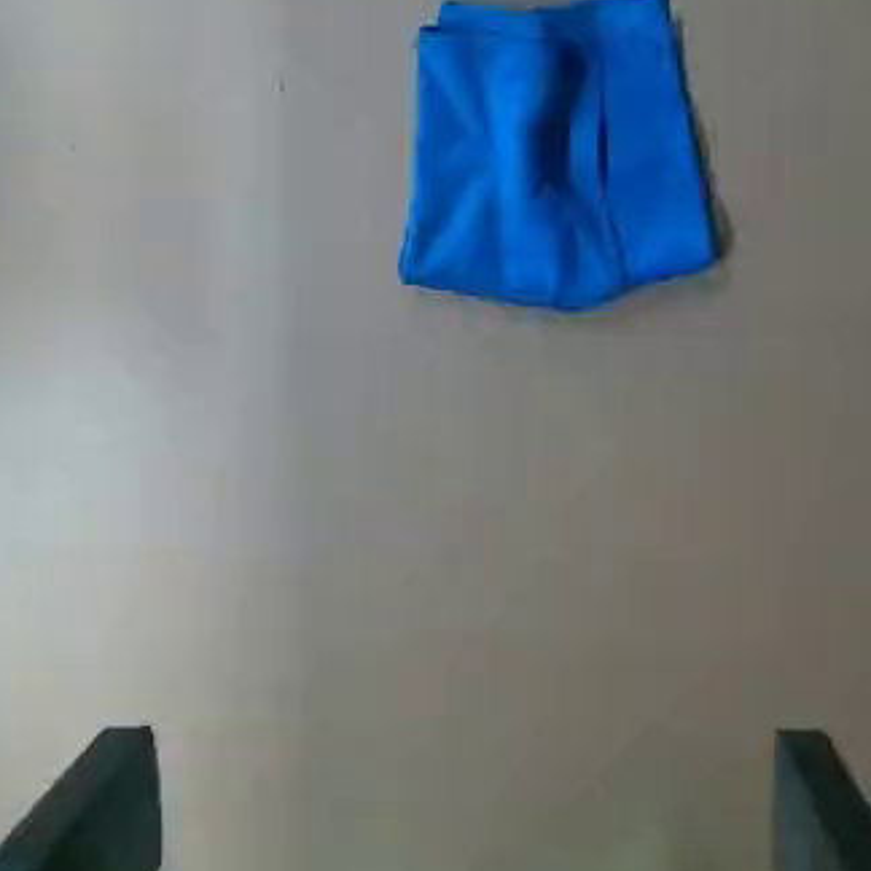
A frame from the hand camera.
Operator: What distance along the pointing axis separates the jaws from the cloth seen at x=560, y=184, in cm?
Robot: 39.1 cm.
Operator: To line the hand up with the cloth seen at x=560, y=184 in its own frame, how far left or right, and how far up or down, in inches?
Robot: Right: 0.9 in / up: 4.2 in.
